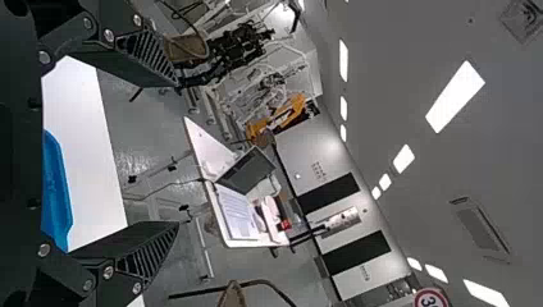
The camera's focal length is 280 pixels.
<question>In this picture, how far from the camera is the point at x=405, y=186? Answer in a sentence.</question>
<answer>The camera sees the point at x=405, y=186 at a depth of 5762 mm.</answer>
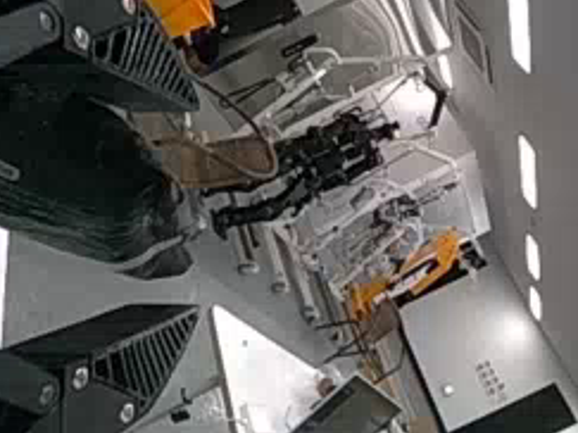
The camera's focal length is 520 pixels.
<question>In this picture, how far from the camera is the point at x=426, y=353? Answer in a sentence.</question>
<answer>The camera sees the point at x=426, y=353 at a depth of 8108 mm.</answer>
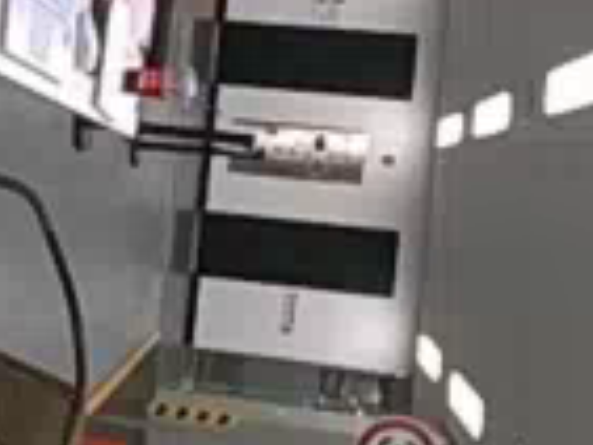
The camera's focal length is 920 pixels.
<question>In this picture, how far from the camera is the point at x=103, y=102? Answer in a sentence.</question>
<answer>The camera sees the point at x=103, y=102 at a depth of 1872 mm.</answer>
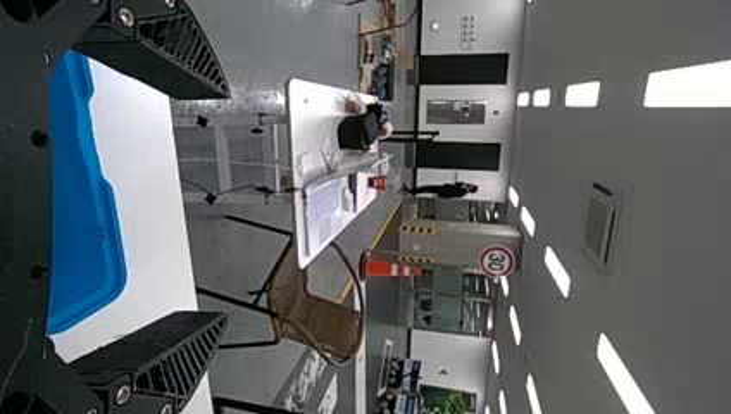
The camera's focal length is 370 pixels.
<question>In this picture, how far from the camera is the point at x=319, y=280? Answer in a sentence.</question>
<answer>The camera sees the point at x=319, y=280 at a depth of 3720 mm.</answer>
